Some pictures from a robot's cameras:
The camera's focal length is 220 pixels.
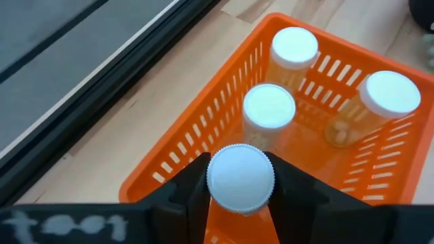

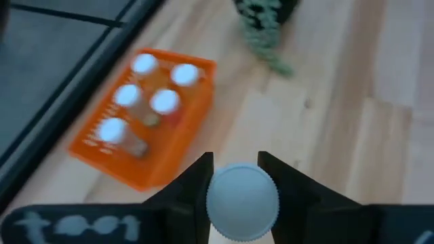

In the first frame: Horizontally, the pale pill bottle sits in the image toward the right.
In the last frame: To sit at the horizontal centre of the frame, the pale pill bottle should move right.
